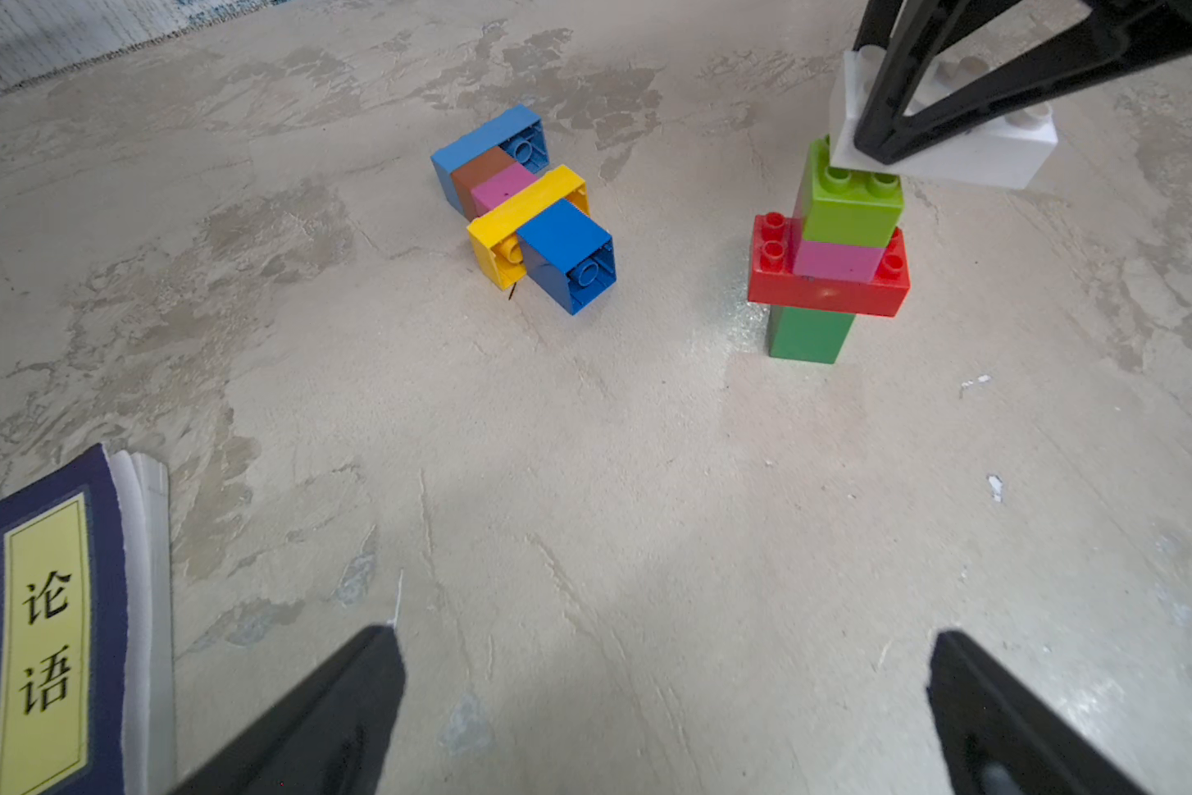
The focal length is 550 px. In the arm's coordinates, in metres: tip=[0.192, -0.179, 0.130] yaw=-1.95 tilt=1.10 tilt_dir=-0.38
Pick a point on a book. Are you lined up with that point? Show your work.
Book: pixel (43, 760)
Spot straight below the gripper: (674, 713)
Offset right in the picture ≈ -0.194 m
Offset up in the picture ≈ -0.012 m
Picture right, in the arm's axes = (cos(yaw), sin(yaw)) = (cos(-1.95), sin(-1.95)) = (-0.370, -0.929)
Picture up, in the arm's axes = (-sin(yaw), cos(yaw)) = (0.929, -0.370)
Move = offset right × picture right + offset up × picture up = -0.194 × (-0.370, -0.929) + (-0.012) × (0.929, -0.370) = (0.061, 0.185) m
Goal = tip + move = (0.192, -0.179) + (0.061, 0.185) = (0.253, 0.006) m
Length of the move = √(0.061² + 0.185²) = 0.195 m
Lined up (within 0.02 m)? 0.195 ≥ 0.02, so no
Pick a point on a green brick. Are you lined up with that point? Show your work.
Green brick: pixel (847, 203)
Spot straight below the gripper: (674, 713)
Offset right in the picture ≈ 0.059 m
Offset up in the picture ≈ 0.129 m
Picture right, in the arm's axes = (cos(yaw), sin(yaw)) = (cos(-1.95), sin(-1.95)) = (-0.370, -0.929)
Picture up, in the arm's axes = (-sin(yaw), cos(yaw)) = (0.929, -0.370)
Move = offset right × picture right + offset up × picture up = 0.059 × (-0.370, -0.929) + 0.129 × (0.929, -0.370) = (0.098, -0.103) m
Goal = tip + move = (0.192, -0.179) + (0.098, -0.103) = (0.290, -0.282) m
Length of the move = √(0.098² + (-0.103)²) = 0.142 m
Lined up (within 0.02 m)? 0.142 ≥ 0.02, so no
